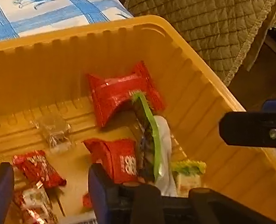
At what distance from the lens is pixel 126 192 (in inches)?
4.08

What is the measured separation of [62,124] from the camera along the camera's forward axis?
0.896 ft

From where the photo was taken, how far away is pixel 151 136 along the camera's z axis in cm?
26.1

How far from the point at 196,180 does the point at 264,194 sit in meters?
0.06

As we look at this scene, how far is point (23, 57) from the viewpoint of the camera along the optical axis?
0.25 m

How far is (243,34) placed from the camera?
0.71 metres

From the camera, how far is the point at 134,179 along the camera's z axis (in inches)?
9.69

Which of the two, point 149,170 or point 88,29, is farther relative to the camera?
point 88,29

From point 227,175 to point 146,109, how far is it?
90 mm

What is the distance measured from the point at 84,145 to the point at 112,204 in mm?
160

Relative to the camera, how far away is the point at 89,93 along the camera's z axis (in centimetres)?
31.2

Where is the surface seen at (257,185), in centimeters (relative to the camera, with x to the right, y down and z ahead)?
(9.6, 5.7, 23.8)

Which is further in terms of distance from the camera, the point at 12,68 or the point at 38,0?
the point at 38,0

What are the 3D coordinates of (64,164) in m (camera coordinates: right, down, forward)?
(-0.060, 0.044, 0.261)

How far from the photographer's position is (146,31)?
1.017ft

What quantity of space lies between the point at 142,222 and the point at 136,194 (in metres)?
0.02

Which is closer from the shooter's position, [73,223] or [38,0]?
[73,223]
